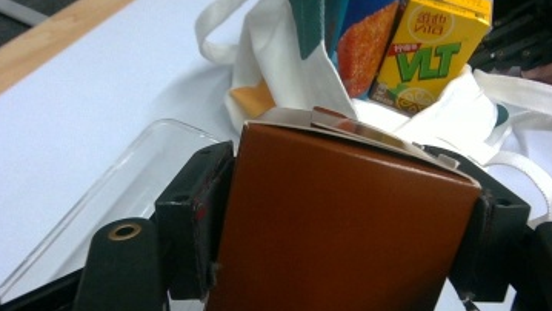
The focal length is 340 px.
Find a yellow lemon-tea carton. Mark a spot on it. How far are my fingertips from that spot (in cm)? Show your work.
Where the fingertips would meet: pixel (325, 164), depth: about 11.2 cm
Yellow lemon-tea carton: pixel (443, 26), depth: about 26.1 cm
Ahead = object depth - fingertip depth = 26.1 - 11.2 = 14.9 cm
Right of the fingertips: about 10.7 cm
Down from the fingertips: about -10.6 cm
Distance = sqrt(ahead^2 + right^2 + down^2) = sqrt(14.9^2 + 10.7^2 + (-10.6)^2) = 21.2 cm
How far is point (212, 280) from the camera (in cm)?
8.0
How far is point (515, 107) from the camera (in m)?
0.297
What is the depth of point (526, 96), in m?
0.284
